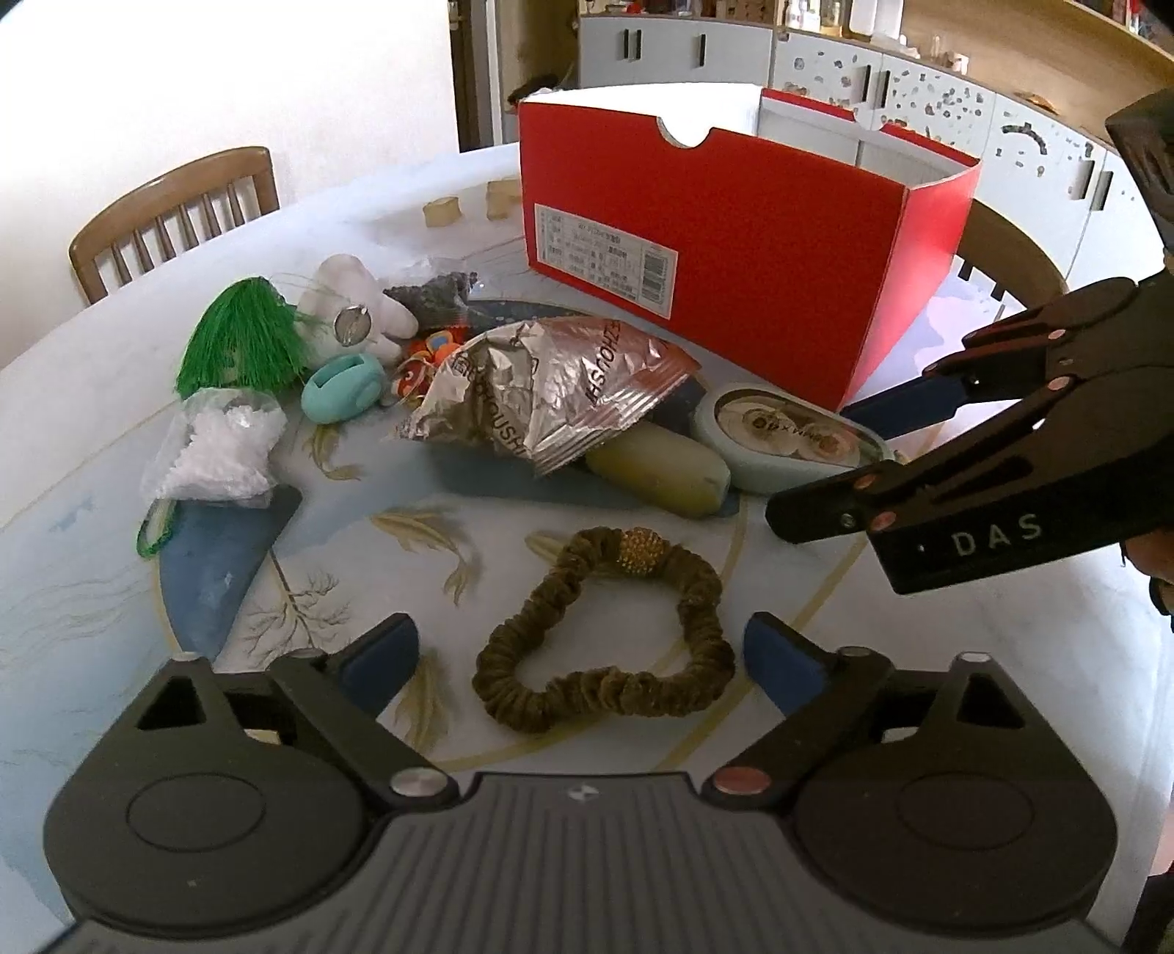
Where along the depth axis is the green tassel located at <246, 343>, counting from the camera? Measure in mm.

I'd estimate 204 millimeters.

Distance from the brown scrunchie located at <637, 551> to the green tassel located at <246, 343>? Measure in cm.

Around 18.9 centimeters.

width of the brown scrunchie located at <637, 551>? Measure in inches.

Somewhere near 2.5 inches.

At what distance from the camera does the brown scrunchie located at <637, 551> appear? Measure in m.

0.166 meters or so.

